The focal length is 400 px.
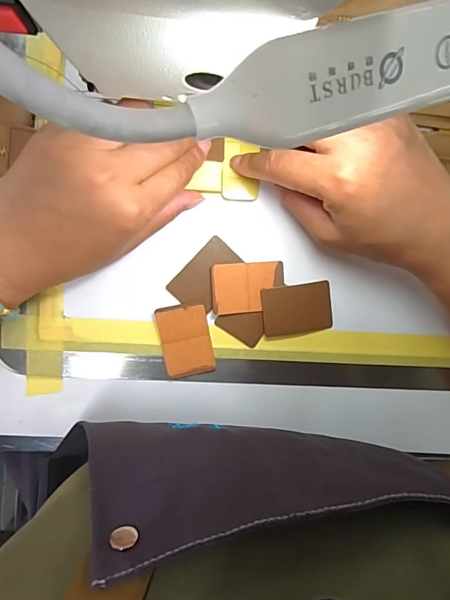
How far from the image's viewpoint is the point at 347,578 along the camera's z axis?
0.176 metres

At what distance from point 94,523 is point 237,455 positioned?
0.077m

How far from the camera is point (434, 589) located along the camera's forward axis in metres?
0.179

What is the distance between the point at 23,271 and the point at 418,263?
0.752 ft

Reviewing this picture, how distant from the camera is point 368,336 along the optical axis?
302mm

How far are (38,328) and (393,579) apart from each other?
9.80 inches

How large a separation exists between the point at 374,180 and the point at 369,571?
188 millimetres

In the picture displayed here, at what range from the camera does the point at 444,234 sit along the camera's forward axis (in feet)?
0.770

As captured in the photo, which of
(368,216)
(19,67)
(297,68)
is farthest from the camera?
(368,216)

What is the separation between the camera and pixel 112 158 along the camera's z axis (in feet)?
0.679

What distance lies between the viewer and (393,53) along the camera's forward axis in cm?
12.0

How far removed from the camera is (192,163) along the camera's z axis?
0.814 feet

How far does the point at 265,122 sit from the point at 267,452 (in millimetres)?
175

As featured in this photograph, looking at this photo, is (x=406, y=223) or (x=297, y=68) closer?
(x=297, y=68)

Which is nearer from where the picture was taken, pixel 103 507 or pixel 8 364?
pixel 103 507

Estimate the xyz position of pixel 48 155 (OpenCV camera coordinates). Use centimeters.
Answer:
(-8.9, -7.3, 20.5)

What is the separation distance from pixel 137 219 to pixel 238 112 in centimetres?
11.8

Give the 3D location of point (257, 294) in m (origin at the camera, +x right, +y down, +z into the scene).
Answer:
(0.023, -0.004, 0.289)

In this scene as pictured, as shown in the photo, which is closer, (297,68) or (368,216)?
(297,68)

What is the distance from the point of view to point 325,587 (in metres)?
0.173

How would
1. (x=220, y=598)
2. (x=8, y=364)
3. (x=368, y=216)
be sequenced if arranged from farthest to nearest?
(x=8, y=364)
(x=368, y=216)
(x=220, y=598)

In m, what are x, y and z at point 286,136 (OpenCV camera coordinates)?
(0.018, -0.048, 0.120)

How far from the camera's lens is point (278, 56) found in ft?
0.364
